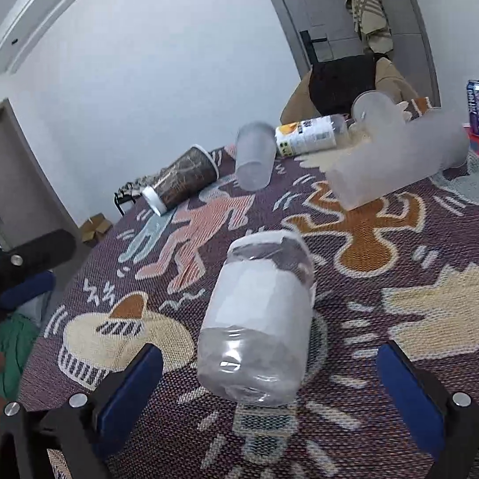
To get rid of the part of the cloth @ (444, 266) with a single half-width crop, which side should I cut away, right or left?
right
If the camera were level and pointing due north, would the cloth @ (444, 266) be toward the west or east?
east
